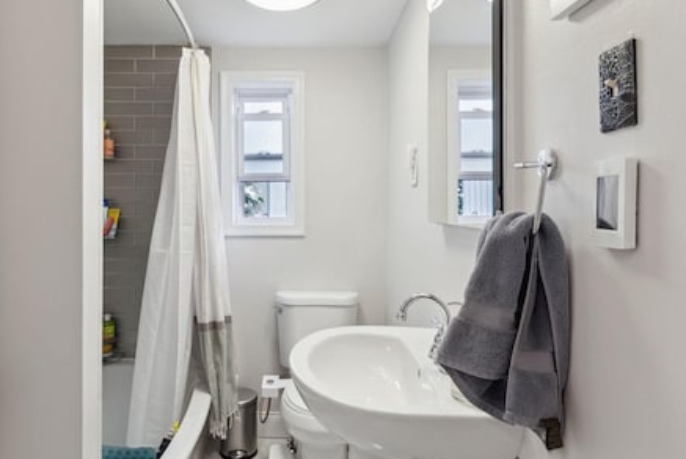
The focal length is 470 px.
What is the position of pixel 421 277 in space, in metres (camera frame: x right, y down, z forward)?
(0.32, 0.20, 1.97)

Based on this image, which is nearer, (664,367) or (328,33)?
(664,367)

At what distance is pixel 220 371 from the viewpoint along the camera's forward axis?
2190 mm

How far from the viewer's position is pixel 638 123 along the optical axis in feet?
2.35

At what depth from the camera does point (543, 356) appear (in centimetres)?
87

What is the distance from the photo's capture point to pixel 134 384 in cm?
207

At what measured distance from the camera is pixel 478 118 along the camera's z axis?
135 cm

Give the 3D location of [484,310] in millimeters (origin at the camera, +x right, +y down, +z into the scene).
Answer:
(258, 151, 887)

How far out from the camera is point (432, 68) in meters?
1.74

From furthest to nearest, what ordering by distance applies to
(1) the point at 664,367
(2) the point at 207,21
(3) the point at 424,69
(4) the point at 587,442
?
(2) the point at 207,21
(3) the point at 424,69
(4) the point at 587,442
(1) the point at 664,367

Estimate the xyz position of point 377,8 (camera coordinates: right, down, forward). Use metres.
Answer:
(0.16, -1.06, 2.31)

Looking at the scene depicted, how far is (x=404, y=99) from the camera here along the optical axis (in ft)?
7.73

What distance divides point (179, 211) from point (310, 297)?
867mm

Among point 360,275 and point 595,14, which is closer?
point 595,14

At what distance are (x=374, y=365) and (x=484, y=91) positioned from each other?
90 cm

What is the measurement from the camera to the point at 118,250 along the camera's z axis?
253cm

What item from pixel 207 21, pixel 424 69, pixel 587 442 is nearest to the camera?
pixel 587 442

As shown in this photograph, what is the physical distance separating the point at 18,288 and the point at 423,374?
3.42ft

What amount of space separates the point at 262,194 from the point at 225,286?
714 mm

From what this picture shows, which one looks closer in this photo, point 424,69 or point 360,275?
point 424,69

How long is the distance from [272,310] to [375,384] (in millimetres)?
1288

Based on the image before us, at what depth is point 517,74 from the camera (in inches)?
44.4

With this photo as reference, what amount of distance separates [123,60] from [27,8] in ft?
6.46
